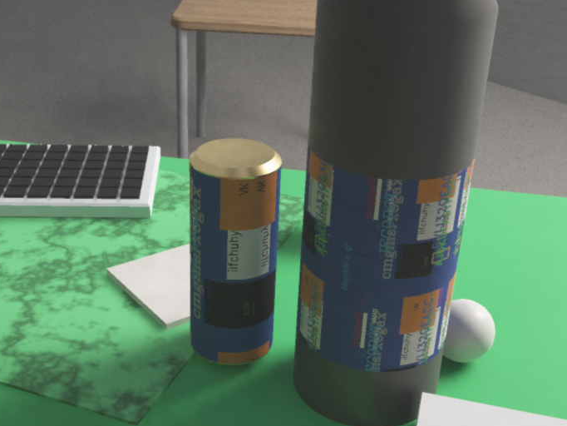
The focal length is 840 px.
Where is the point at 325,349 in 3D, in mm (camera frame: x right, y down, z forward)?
(23, 76, 464)

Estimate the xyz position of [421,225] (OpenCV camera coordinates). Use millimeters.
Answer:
(69, 6, 421)

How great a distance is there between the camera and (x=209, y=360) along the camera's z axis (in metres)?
0.52

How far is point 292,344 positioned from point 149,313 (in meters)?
0.10

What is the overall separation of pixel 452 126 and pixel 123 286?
11.32 inches

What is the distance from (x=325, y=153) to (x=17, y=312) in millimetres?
263

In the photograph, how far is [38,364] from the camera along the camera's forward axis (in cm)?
51.1

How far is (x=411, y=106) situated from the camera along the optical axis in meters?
0.39

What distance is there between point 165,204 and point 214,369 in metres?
0.23

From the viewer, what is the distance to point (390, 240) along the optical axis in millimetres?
422

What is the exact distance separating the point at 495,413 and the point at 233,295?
16.1cm

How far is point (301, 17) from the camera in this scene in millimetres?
2104

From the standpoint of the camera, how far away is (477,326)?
516mm

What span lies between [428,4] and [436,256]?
13.1 centimetres

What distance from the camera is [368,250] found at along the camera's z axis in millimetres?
426

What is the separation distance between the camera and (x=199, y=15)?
6.828 ft

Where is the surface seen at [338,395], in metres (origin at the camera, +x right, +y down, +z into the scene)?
(0.031, 0.103, 0.471)

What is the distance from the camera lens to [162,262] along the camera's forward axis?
62.0 centimetres

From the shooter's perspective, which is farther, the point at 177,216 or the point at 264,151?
the point at 177,216
